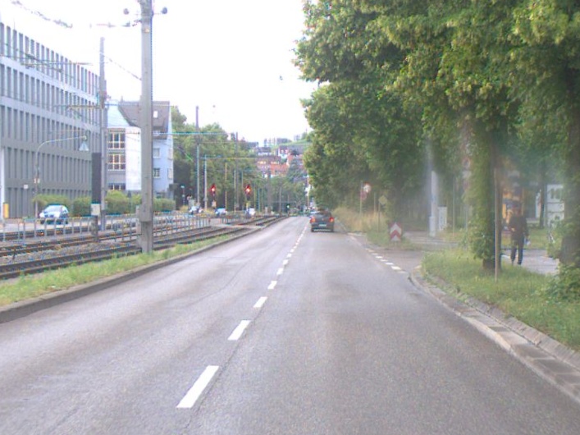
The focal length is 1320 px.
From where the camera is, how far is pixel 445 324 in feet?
63.4

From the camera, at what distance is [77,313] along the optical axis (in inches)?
812

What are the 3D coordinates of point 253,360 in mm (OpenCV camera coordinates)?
(-389, 1461, 14252)

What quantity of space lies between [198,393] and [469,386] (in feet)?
8.32

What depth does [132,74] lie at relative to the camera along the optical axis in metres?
41.0

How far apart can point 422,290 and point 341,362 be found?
1399cm

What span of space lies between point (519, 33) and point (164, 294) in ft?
32.0

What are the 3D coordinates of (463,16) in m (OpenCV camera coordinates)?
(2.53, -2.80, 19.19)

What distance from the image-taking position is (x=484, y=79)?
2684 cm

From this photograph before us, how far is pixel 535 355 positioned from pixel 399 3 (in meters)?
7.63

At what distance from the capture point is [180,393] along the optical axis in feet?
38.8

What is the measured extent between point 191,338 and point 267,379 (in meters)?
4.33

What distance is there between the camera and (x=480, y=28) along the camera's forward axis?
18729 mm

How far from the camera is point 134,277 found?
3079cm

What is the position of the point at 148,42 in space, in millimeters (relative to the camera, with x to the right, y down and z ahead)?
(-4331, -5124, 40929)

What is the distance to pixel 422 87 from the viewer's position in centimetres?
2755

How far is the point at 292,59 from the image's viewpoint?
29166 mm

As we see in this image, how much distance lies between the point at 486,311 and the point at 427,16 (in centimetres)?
447
